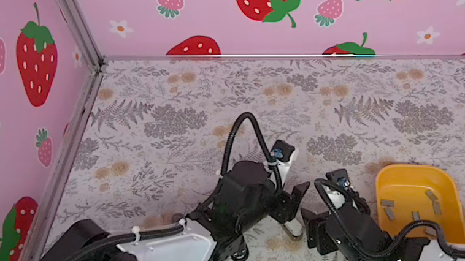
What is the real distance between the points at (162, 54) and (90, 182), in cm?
42.5
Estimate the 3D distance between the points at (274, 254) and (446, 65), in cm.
69.7
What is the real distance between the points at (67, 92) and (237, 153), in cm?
50.2
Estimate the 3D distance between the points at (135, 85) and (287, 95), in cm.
40.0
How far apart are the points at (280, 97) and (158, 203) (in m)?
0.40
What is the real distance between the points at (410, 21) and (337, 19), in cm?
19.5
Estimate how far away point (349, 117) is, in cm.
111.2
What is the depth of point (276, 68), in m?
1.22
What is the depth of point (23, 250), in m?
0.94
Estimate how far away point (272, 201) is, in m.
0.79
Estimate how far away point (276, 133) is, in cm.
107.8
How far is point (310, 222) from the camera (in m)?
0.77
